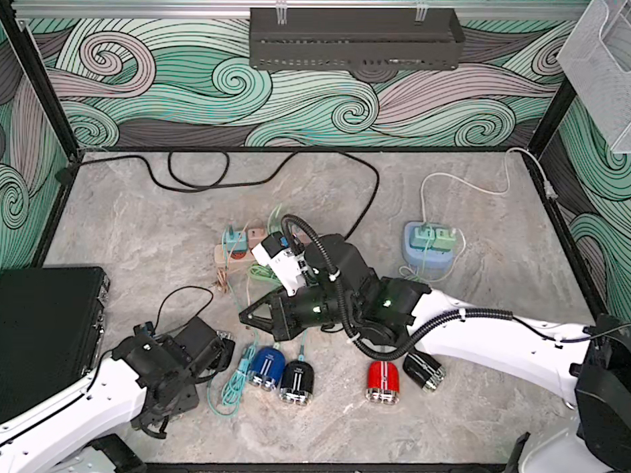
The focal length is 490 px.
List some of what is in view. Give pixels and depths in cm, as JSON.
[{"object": "white power strip cable", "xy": [552, 192], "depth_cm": 118.9}, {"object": "black power strip cable", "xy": [201, 170], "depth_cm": 120.3}, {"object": "black electric shaver", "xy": [298, 382], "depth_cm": 83.5}]
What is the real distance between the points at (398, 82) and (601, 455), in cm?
84.3
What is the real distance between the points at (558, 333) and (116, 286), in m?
0.796
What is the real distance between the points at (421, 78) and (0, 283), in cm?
98.6
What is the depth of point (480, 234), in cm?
107.9
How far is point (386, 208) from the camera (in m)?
1.120
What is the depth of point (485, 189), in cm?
115.4
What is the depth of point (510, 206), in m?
1.130
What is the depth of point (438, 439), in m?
0.810
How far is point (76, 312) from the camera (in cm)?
89.1
